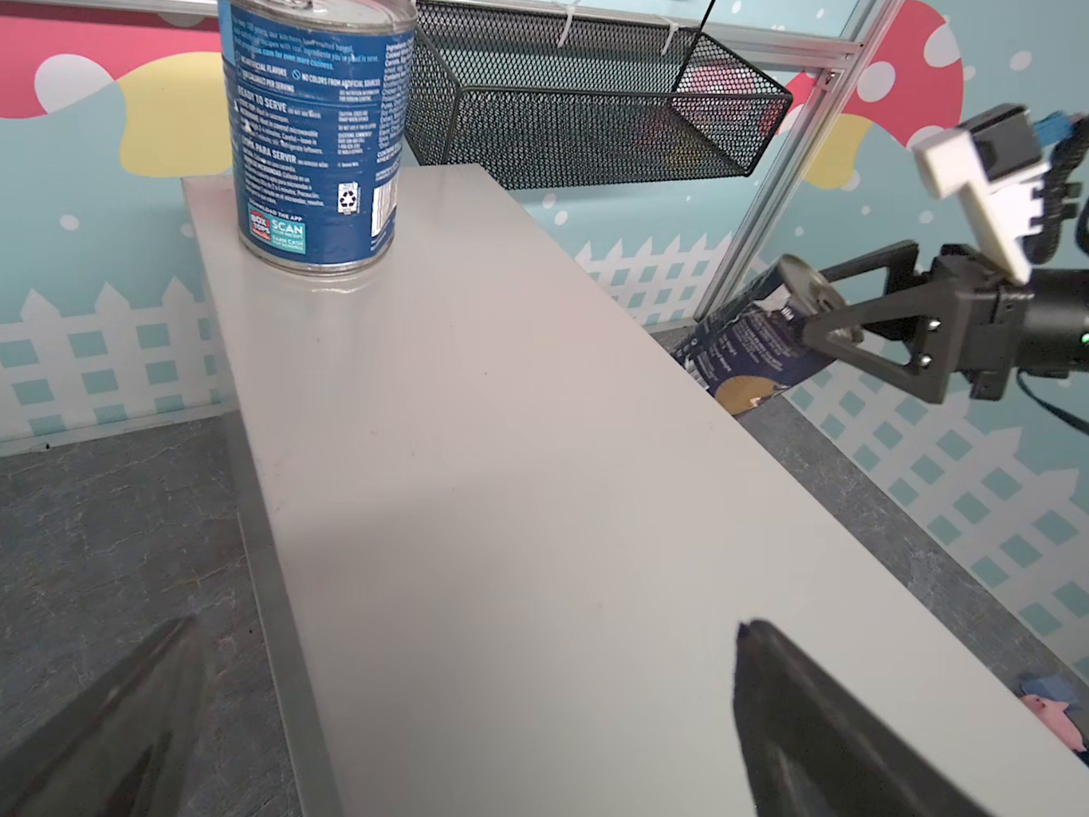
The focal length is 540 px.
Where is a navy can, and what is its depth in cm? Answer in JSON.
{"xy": [316, 33], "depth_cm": 20.7}
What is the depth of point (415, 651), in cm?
15.5
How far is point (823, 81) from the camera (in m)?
0.77
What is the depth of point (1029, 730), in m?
0.17
